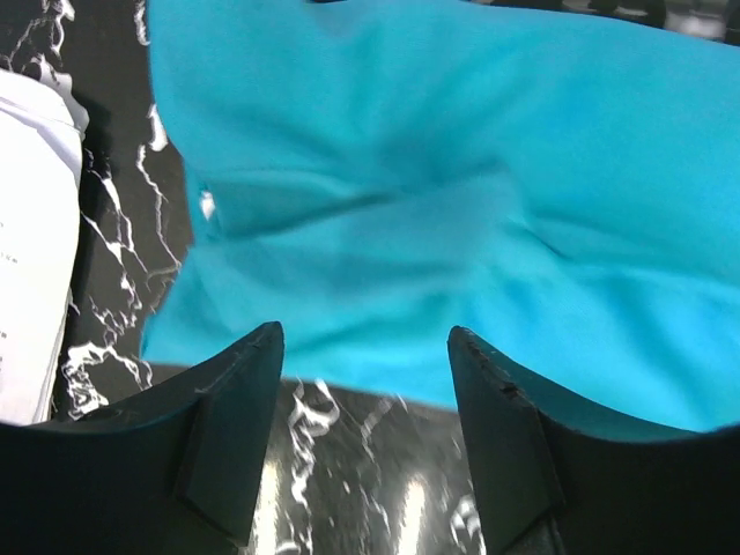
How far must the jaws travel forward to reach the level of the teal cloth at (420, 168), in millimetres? 91 mm
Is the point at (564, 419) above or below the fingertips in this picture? below
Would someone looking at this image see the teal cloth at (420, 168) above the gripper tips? yes
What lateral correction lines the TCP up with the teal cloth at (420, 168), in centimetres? 2.3 cm right
